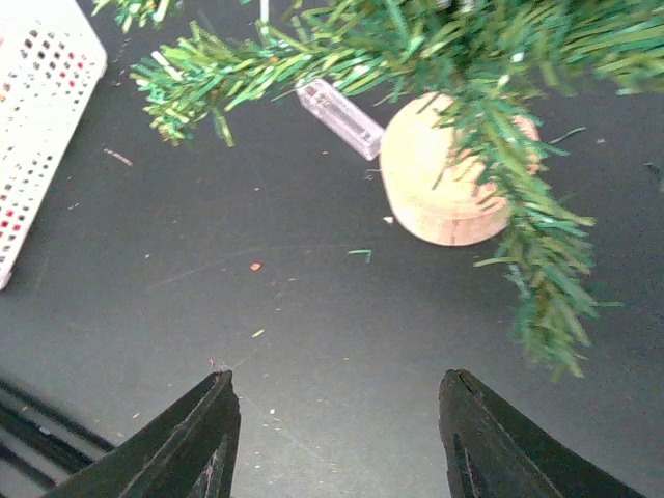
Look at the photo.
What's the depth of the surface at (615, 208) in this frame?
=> About 26.2 centimetres.
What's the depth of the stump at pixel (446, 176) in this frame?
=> About 24.2 centimetres.
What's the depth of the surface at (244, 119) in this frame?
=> About 36.4 centimetres.
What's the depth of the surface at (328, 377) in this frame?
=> About 28.4 centimetres.
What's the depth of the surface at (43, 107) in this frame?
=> About 36.3 centimetres.
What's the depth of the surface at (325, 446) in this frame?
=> About 27.2 centimetres.
